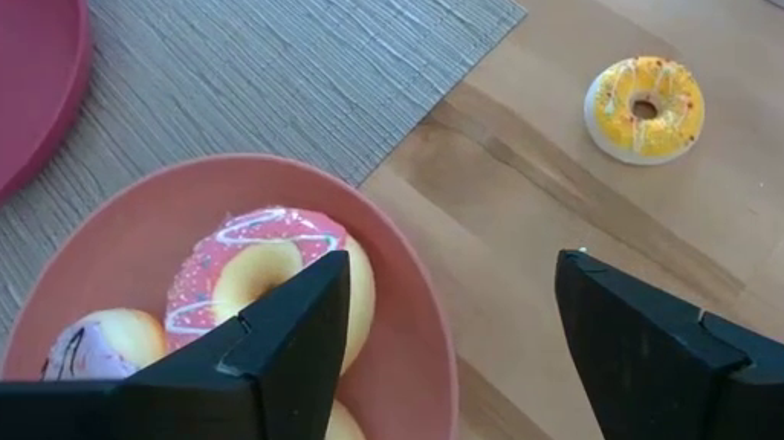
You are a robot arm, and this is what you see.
Question: The gripper needs to line up with the yellow donut near x=648, y=86; what side-to-side move does that take?
Answer: right: 9.0 cm

Question: How far forward of the tool tip is the yellow donut near x=648, y=86, along the tool axis?
Answer: 12.3 cm

